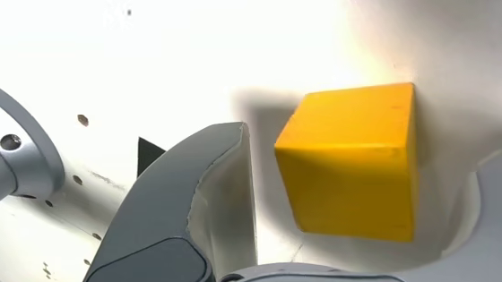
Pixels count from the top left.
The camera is 13 cm above the work surface.
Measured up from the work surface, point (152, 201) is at 8 cm.
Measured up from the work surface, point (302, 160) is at 4 cm.
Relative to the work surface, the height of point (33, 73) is 0 cm.
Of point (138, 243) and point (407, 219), point (138, 243) is higher.
